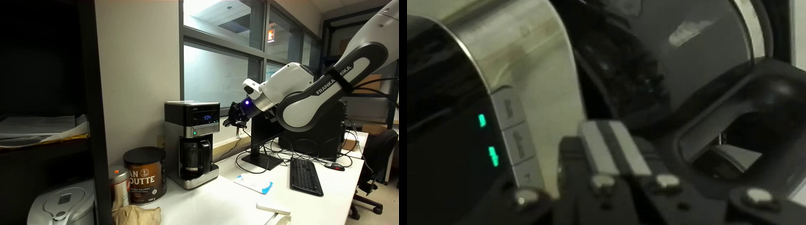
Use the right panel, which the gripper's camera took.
How far from the camera would you say the coffee maker seen at (x=513, y=41) is (mm)? No need to be exact. Format: JSON
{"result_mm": 206}
From where this photo was taken, how far away is point (x=564, y=129) (mm)? No need to be exact. Format: JSON
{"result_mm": 227}
Is point (x=689, y=28) more than 500 mm from where the picture was taken? Format: JSON
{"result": false}
